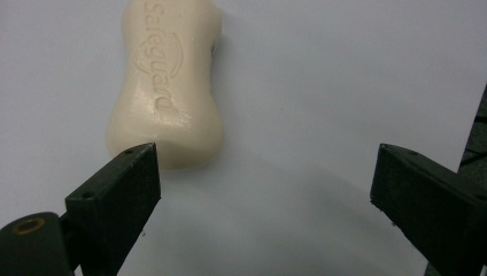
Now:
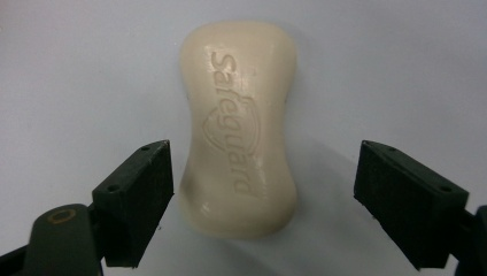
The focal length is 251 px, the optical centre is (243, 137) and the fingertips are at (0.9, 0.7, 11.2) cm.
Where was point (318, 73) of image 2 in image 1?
[247, 44]
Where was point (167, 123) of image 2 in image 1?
[109, 85]
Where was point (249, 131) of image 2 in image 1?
[173, 58]
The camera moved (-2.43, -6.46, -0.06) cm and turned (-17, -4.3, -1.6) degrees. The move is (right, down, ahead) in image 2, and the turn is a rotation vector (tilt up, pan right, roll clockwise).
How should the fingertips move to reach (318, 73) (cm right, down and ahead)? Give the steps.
Match in image 1: (247, 44)
Lens distortion: small
Corrected for the turn = (247, 44) rotated by (17, 4.3, 1.6) degrees = (273, -55)
Disparity in y = -55 - 73 = -128 px
Pixels from centre = -55 - 137 = -192 px
Depth = (focal length * move down - pixels from centre * move ahead) / disparity = (251 * (-6.46) - (-192) * (-0.06)) / (-128) = (-1621.46 - 11.52) / (-128) = -1632.98 / (-128) = 12.8 cm
Right of the camera = (x - centre x) * depth / focal length = (318 - 243) * 12.8 / 251 = 3.8 cm
Down from the camera = (y - centre y) * depth / focal length = (73 - 137) * 12.8 / 251 = -3.3 cm
Offset = (right, down, depth) - fingertips = (3.8, -3.3, 12.8) - (0.9, 0.7, 11.2) = (2.9, -4.0, 1.6) cm
Between the fingers? no
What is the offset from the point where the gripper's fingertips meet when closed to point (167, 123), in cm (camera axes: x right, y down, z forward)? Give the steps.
Match in image 1: (109, 85)
Lens distortion: small
Corrected for the turn = (109, 85) rotated by (17, 4.3, 1.6) degrees = (121, -1)
Disparity in y = -1 - 123 = -124 px
Pixels from centre = -1 - 137 = -138 px
Depth = (focal length * move down - pixels from centre * move ahead) / disparity = (251 * (-6.46) - (-138) * (-0.06)) / (-124) = (-1621.46 - 8.28) / (-124) = -1629.74 / (-124) = 13.1 cm
Right of the camera = (x - centre x) * depth / focal length = (167 - 243) * 13.1 / 251 = -4.0 cm
Down from the camera = (y - centre y) * depth / focal length = (123 - 137) * 13.1 / 251 = -0.7 cm
Offset = (right, down, depth) - fingertips = (-4.0, -0.7, 13.1) - (0.9, 0.7, 11.2) = (-4.9, -1.4, 1.9) cm
Between the fingers? no
